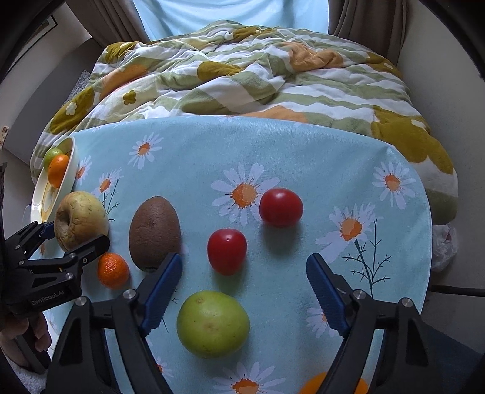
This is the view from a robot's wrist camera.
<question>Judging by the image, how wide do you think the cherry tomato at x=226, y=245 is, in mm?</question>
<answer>28 millimeters</answer>
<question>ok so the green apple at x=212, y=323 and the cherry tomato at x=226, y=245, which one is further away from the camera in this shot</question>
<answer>the cherry tomato</answer>
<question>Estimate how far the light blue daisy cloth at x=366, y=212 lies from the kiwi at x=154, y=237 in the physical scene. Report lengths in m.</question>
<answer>0.180 meters</answer>
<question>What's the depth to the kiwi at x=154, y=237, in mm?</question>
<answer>129 millimeters</answer>
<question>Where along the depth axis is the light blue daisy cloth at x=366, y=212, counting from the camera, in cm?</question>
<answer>14.2 centimeters</answer>
